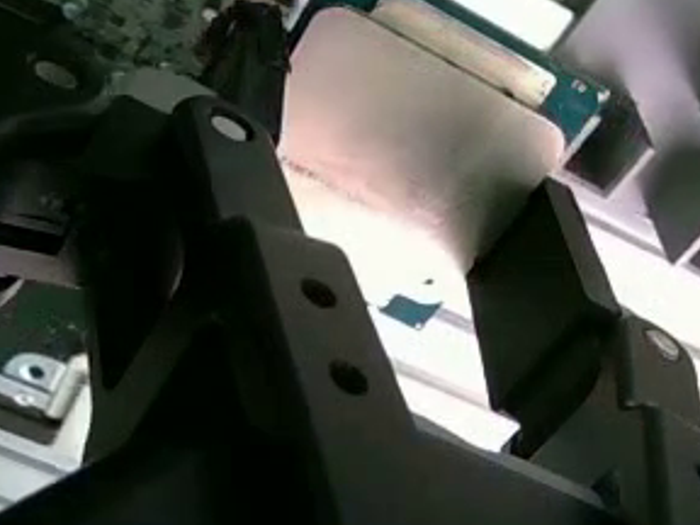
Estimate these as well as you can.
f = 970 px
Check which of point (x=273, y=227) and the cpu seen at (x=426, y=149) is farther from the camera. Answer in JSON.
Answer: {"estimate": "cpu seen at (x=426, y=149)"}
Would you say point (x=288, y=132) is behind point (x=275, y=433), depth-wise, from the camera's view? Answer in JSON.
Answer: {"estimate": true}
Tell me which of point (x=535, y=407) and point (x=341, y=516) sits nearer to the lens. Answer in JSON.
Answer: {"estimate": "point (x=341, y=516)"}
